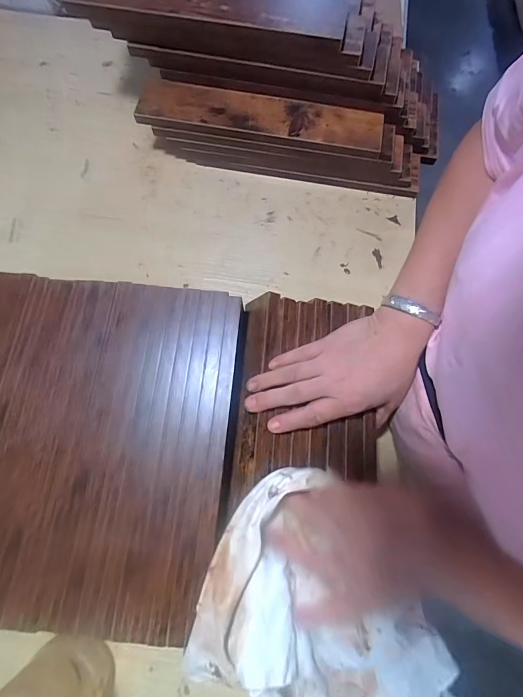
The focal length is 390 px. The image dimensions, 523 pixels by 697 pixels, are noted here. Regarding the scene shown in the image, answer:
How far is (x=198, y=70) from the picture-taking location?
441 mm

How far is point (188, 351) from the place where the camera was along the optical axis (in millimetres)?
406

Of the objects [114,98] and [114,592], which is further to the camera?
[114,98]

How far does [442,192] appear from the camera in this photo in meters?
0.363

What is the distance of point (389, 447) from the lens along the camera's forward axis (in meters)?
0.445

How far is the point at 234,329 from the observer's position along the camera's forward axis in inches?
16.21

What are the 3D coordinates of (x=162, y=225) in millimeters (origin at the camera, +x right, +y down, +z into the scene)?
(-134, -170, 507)

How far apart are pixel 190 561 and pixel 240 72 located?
0.524 m

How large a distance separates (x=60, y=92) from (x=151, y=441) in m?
0.562

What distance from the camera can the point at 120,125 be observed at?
54.8cm

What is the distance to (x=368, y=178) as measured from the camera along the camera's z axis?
19.12 inches

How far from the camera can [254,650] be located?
0.325 metres

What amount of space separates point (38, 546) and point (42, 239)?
35.2 cm

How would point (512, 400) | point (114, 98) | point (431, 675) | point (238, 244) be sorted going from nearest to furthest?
point (512, 400) → point (431, 675) → point (238, 244) → point (114, 98)

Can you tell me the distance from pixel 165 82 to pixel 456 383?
0.494 metres

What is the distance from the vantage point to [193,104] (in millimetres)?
456

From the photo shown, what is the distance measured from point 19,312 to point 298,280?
31.8cm

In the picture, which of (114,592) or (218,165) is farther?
(218,165)

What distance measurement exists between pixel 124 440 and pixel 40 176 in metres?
0.403

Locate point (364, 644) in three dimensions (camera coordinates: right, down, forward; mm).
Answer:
(85, 239, 355)

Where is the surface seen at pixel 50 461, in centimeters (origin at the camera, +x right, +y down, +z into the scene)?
(-19.8, 10.1, 38.8)

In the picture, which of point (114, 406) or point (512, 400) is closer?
point (512, 400)

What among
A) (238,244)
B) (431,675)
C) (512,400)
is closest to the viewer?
(512,400)
